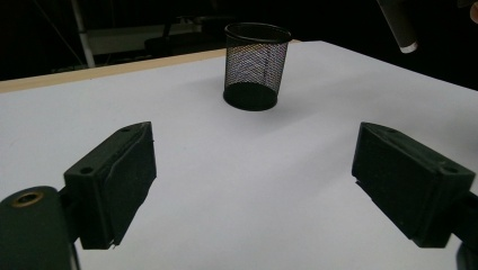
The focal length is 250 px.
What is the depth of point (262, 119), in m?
0.333
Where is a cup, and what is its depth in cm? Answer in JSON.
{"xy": [257, 41], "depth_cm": 28.8}
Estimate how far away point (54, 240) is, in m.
0.049
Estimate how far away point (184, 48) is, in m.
1.187
